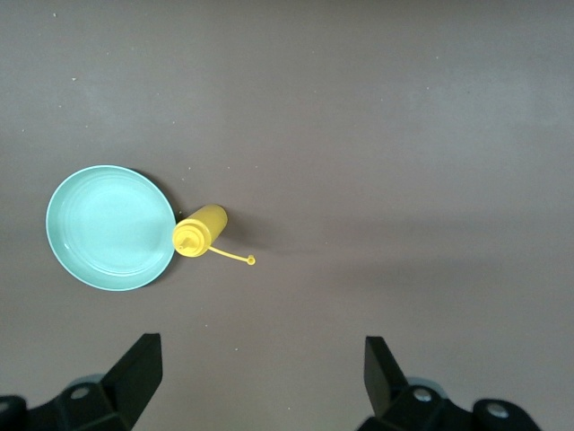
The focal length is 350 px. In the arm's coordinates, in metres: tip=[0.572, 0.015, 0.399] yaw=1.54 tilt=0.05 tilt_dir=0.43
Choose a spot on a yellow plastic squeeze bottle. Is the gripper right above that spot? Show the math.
Yellow plastic squeeze bottle: at (195, 233)
Where the gripper would land: (274, 214)
Offset right in the picture ≈ -0.092 m
Offset up in the picture ≈ 0.001 m
Picture right, in the arm's axes = (cos(yaw), sin(yaw)) = (cos(1.54), sin(1.54)) = (0.031, 1.000)
Picture up, in the arm's axes = (-sin(yaw), cos(yaw)) = (-1.000, 0.031)
Move = offset right * picture right + offset up * picture up = -0.092 * (0.031, 1.000) + 0.001 * (-1.000, 0.031) = (-0.004, -0.092) m
Target = tip + move = (0.572, 0.015) + (-0.004, -0.092) = (0.568, -0.077) m
Length of the move = sqrt((-0.004)^2 + (-0.092)^2) = 0.092 m
Lined up (within 0.02 m)? 0.092 >= 0.02, so no
